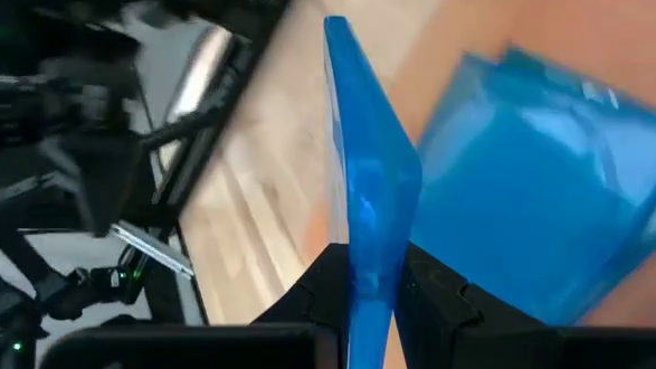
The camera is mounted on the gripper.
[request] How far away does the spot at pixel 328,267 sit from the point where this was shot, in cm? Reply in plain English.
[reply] The z-distance from the camera to the spot at pixel 328,267 is 8.3 centimeters.
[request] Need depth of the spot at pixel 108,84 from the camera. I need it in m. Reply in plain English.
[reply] The estimated depth of the spot at pixel 108,84 from the camera is 0.257 meters.
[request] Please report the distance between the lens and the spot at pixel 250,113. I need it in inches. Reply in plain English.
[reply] The spot at pixel 250,113 appears at a camera distance of 19.0 inches.
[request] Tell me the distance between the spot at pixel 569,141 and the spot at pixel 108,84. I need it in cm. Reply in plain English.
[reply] The spot at pixel 108,84 lies at a distance from the spot at pixel 569,141 of about 29.9 centimeters.
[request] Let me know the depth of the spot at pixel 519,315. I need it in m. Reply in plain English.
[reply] From the viewpoint of this photo, the spot at pixel 519,315 is 0.062 meters away.
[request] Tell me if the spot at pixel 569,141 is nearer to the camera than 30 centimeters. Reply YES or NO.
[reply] YES
